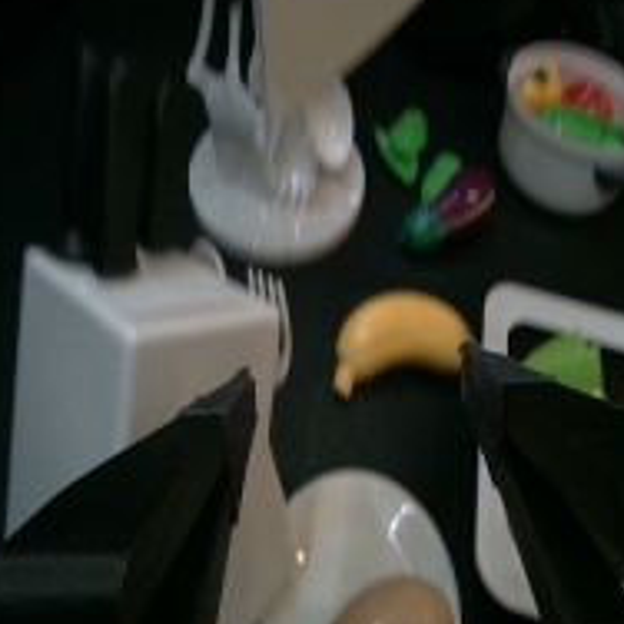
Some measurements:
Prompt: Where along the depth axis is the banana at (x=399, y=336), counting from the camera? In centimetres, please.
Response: 30.7 centimetres

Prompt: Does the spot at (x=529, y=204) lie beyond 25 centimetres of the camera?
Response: yes

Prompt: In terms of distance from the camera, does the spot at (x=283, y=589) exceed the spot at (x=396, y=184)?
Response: no

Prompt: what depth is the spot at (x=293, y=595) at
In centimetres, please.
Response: 24.4 centimetres

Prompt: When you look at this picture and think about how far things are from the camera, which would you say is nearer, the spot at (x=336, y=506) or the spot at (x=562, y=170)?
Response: the spot at (x=336, y=506)

